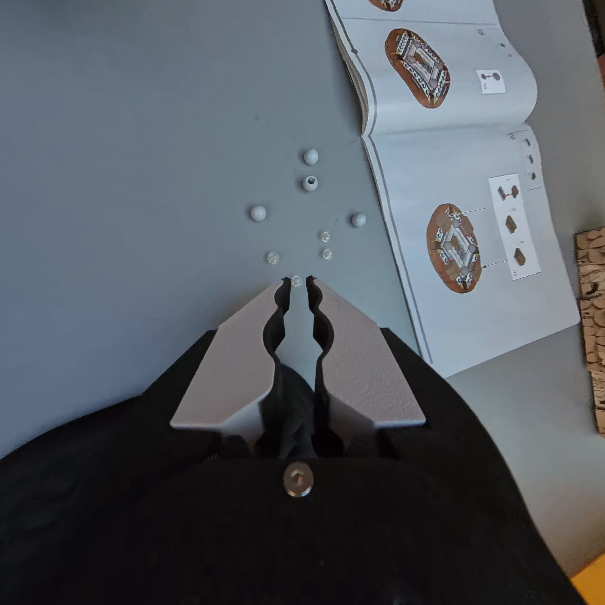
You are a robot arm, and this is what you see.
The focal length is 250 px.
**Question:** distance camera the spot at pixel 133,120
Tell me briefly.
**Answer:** That's 6.1 inches.

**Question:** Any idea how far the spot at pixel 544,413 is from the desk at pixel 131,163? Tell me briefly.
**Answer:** Just about 14.5 inches.

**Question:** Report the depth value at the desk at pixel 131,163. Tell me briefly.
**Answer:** It's about 6.0 inches away.

